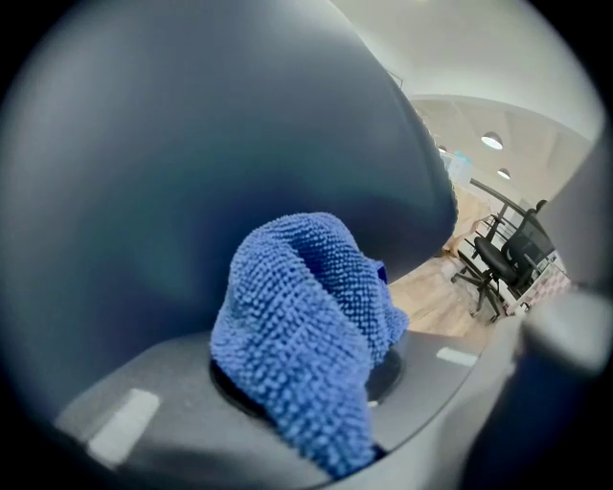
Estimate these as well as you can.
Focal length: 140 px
> The point at (432, 266) or the point at (399, 298): which one is farther away from the camera?
the point at (432, 266)
> I need the actual distance from the point at (432, 266) to the point at (399, 298), not the on-screen one.
724 millimetres
